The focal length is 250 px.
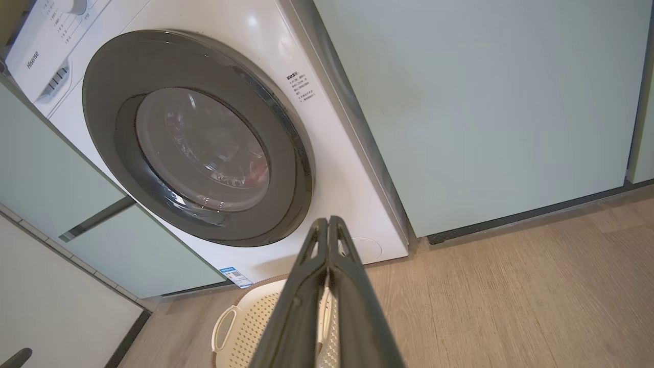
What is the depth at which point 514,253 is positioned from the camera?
0.549 meters

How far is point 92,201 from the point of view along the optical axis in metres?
0.698

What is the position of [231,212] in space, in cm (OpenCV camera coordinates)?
(-23.2, 7.2, 62.1)

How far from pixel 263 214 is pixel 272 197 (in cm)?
6.1

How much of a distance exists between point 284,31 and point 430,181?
0.377 metres

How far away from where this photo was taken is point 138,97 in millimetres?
467

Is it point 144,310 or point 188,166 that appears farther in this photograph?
point 144,310

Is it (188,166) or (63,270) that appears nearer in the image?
(188,166)

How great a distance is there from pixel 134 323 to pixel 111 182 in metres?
0.859

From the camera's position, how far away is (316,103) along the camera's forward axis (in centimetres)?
42.6

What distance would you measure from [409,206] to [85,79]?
686 mm

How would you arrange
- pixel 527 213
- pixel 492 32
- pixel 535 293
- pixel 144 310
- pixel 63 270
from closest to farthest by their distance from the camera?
pixel 492 32
pixel 535 293
pixel 527 213
pixel 63 270
pixel 144 310

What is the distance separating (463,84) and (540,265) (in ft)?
1.360

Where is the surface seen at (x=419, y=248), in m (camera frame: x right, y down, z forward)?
(0.257, 0.176, 0.681)

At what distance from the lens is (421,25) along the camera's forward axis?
1.146 ft

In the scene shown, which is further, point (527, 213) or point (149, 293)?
point (149, 293)

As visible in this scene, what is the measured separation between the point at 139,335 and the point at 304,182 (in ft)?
3.925

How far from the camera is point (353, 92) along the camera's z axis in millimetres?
440

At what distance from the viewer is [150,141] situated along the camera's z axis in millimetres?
541

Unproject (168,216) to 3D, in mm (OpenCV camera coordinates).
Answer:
(-402, 83, 636)

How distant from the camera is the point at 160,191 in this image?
23.91 inches

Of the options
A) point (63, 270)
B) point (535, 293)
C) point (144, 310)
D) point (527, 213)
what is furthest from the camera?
point (144, 310)

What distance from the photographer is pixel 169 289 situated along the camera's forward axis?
3.273 feet
